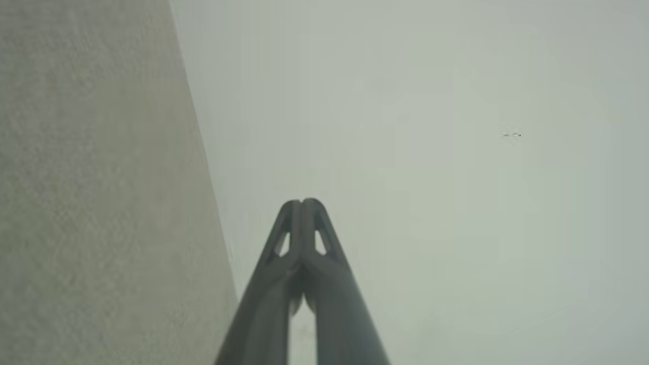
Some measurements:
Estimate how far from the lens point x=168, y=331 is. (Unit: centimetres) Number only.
29.5
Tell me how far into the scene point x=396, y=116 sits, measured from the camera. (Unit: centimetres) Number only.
61.6
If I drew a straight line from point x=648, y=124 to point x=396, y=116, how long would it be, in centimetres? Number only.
47.1
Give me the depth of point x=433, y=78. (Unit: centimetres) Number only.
58.0
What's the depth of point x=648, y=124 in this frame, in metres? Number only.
0.627
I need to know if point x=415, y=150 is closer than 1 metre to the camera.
Yes.
